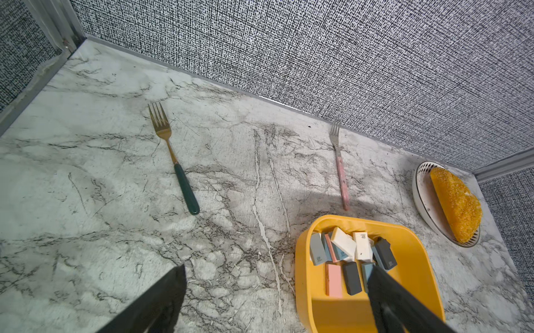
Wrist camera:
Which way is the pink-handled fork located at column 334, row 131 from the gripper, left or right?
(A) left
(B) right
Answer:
B
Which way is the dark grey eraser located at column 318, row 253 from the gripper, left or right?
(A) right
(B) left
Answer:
A
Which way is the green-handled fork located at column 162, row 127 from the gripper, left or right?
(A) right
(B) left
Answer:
B
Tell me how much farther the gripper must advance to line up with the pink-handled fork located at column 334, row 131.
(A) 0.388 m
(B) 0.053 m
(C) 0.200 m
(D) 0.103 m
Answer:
A
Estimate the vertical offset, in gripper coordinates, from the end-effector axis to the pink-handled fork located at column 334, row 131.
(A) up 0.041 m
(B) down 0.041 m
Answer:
B
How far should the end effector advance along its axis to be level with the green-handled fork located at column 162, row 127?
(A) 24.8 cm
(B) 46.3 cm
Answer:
A
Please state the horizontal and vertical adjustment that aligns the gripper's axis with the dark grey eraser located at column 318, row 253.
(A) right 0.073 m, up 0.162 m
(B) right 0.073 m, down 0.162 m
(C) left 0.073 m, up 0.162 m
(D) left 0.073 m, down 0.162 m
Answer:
B
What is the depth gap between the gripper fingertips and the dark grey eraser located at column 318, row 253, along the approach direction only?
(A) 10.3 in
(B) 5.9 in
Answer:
B
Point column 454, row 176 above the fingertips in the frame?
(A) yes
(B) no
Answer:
A
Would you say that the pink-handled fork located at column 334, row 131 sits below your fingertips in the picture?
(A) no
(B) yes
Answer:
A
